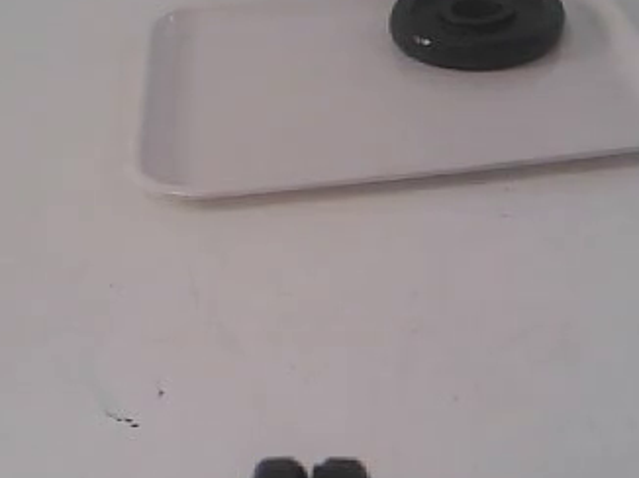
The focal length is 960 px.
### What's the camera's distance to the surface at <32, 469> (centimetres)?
It's 31.8 centimetres away.

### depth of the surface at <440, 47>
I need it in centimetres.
It's 49.3 centimetres away.

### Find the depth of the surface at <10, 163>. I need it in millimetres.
About 463 millimetres from the camera.

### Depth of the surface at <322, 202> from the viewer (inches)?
That's 16.6 inches.

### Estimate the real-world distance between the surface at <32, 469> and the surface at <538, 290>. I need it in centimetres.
Roughly 19.5 centimetres in a straight line.

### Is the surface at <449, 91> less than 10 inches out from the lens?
No

